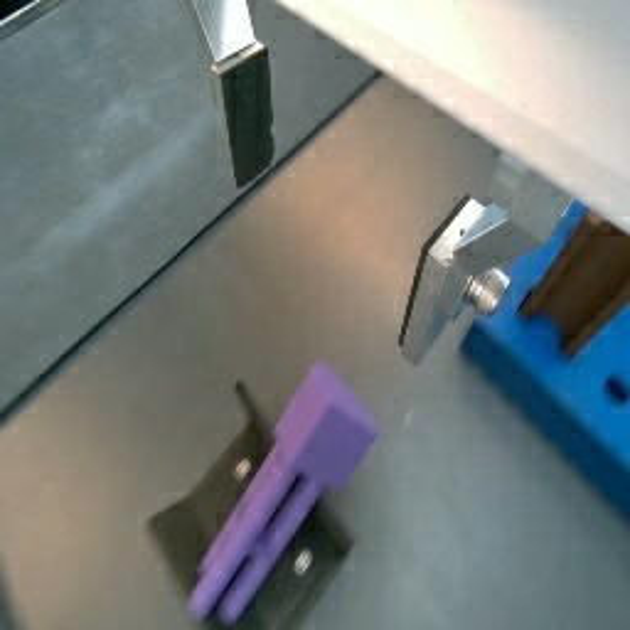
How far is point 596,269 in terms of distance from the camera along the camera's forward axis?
27.0 cm

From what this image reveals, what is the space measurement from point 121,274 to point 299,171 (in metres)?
0.218

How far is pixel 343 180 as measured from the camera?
1.492ft

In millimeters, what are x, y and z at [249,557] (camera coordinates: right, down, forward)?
(-41, 128, 269)

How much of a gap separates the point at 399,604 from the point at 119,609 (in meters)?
0.223

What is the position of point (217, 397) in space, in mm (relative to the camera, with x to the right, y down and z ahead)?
(-86, 59, 365)

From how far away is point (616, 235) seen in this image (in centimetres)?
24.9

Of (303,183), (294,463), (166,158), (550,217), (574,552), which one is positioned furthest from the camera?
(303,183)

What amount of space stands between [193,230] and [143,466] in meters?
0.191

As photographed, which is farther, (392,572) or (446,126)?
(446,126)

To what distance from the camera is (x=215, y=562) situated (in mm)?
259

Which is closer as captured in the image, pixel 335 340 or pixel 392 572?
pixel 392 572

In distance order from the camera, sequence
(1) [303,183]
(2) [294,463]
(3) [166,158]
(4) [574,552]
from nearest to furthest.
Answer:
1. (2) [294,463]
2. (4) [574,552]
3. (3) [166,158]
4. (1) [303,183]

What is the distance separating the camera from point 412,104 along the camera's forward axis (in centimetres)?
49.7

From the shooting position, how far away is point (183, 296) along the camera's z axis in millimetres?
407

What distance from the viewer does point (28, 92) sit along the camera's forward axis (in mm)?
353

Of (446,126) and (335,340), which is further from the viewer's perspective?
(446,126)

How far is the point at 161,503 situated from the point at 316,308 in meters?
0.197

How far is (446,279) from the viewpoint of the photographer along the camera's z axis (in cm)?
11.9

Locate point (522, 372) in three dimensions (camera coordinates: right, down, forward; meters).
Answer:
(0.179, 0.036, 0.317)

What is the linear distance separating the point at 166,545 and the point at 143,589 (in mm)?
50

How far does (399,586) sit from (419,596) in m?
0.016

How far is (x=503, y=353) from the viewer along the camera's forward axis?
32.5 cm
